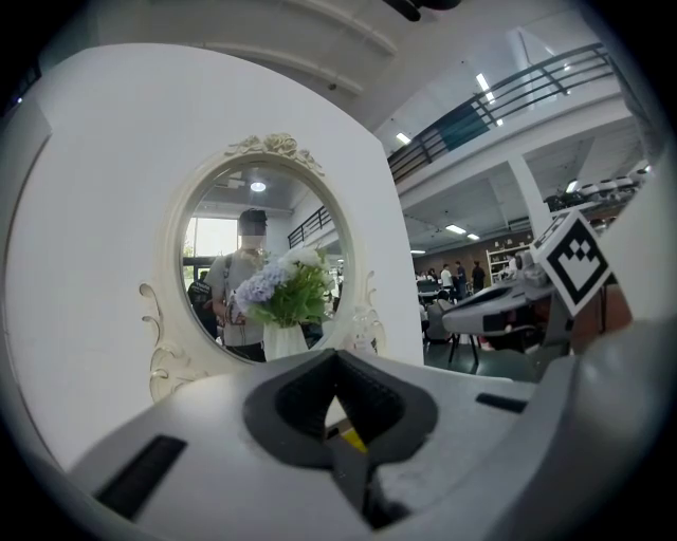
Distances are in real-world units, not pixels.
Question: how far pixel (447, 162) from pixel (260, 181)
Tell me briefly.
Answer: It's about 2.781 metres.

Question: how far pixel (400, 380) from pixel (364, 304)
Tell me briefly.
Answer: It's about 0.440 metres.

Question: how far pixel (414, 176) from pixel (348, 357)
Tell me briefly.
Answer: It's about 3.186 metres.

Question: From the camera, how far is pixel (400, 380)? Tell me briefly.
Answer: That's 0.064 metres.

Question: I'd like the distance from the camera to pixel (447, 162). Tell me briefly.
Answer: Approximately 1.859 metres.

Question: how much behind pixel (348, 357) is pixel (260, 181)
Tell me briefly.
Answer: It's 0.322 metres deeper.

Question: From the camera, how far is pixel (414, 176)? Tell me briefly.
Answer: Depth: 2.410 metres.

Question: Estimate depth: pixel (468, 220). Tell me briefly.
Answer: 3.693 metres from the camera.

